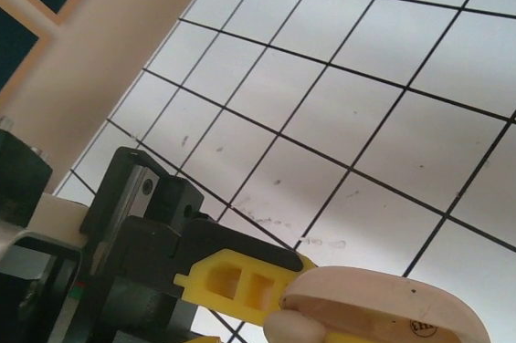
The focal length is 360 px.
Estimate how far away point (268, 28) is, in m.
0.479
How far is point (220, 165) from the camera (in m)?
0.437
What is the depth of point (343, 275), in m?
0.096
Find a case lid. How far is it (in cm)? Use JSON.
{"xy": [408, 316], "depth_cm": 8.6}
